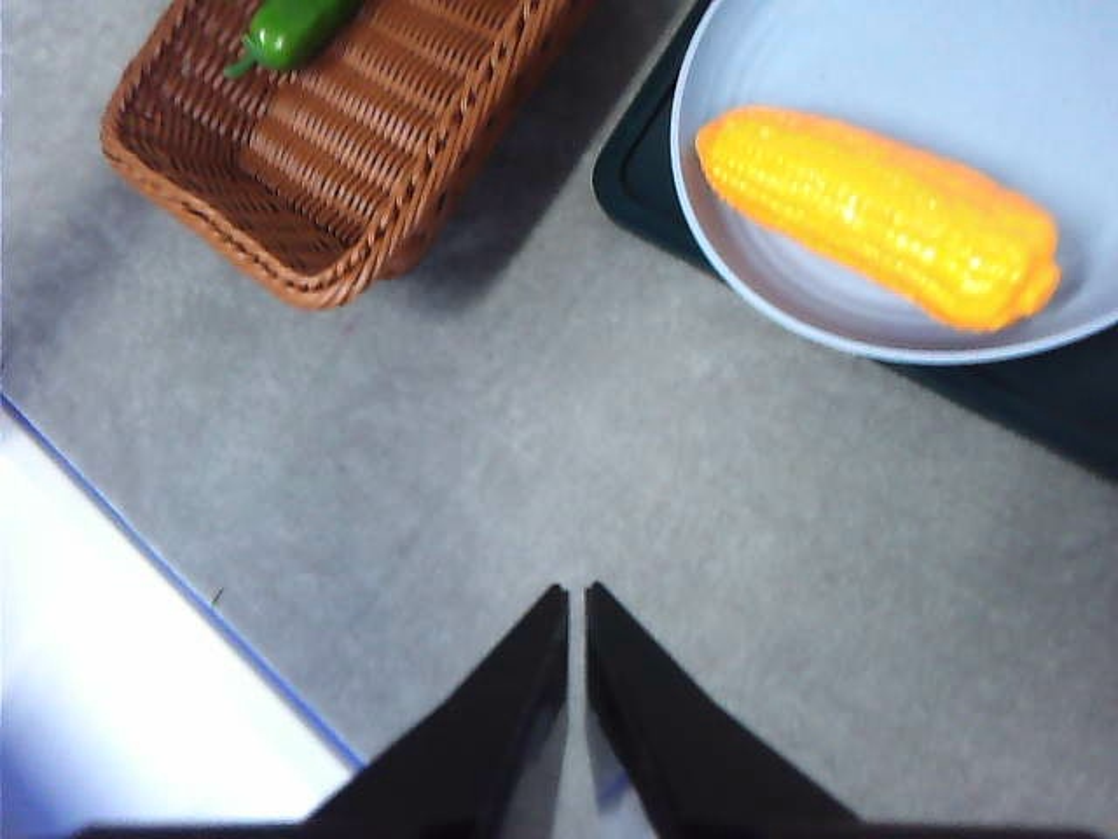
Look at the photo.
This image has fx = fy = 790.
- the corn long side: 13.3 centimeters.
- measured depth of the basket: 39.3 centimeters.
- camera proximity the green pepper vs the plate: The plate.
